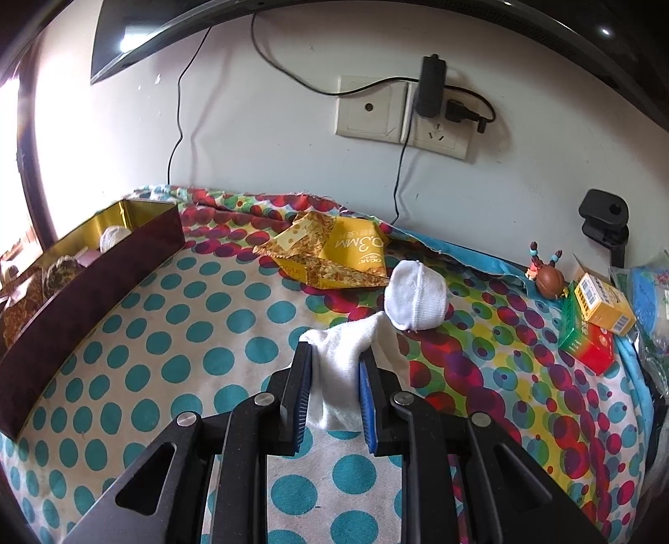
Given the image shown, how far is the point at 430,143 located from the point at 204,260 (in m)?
0.29

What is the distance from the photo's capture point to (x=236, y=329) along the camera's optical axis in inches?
7.42

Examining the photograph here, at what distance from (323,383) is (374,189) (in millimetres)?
280

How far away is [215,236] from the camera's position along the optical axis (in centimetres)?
29.8

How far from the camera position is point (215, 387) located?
0.15 m

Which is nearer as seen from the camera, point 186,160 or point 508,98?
point 508,98

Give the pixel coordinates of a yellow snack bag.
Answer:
(334, 255)

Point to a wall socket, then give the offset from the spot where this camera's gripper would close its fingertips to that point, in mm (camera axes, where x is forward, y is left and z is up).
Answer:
(401,113), offset (120, -80, 238)

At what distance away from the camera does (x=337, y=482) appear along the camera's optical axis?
0.355 ft

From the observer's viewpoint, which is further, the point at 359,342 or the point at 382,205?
the point at 382,205

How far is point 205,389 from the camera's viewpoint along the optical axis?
145 mm

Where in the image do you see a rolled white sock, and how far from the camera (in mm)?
[416, 295], 177 mm

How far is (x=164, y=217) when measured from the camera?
23.2 centimetres

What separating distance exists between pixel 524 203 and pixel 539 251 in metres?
0.08

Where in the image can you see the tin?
(88, 285)

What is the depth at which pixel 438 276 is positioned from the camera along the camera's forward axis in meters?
0.19

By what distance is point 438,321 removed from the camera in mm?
177

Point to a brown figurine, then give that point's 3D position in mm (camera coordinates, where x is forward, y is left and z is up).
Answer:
[547, 280], at (230, -257, 3)

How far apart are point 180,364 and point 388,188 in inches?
12.04

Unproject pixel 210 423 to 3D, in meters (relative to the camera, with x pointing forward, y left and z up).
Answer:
(0.067, 0.039, -0.045)

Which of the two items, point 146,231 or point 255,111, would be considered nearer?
point 146,231

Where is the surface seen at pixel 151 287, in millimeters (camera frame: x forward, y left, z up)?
(216, 186, -3)
